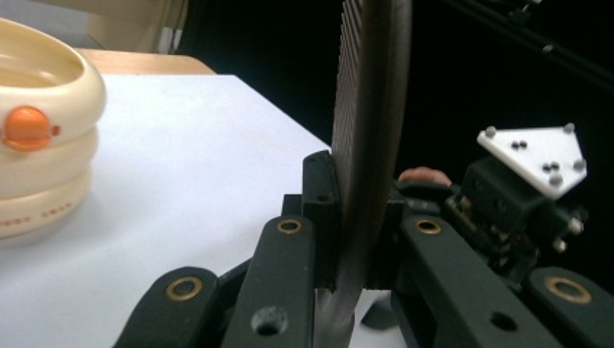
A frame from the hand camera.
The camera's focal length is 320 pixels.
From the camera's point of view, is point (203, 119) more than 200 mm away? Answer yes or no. Yes
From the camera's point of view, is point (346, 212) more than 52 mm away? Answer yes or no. Yes
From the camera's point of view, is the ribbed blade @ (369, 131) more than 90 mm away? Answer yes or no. No
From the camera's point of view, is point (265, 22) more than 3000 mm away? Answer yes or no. No
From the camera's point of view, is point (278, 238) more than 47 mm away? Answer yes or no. Yes
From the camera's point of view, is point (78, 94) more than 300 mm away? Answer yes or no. No
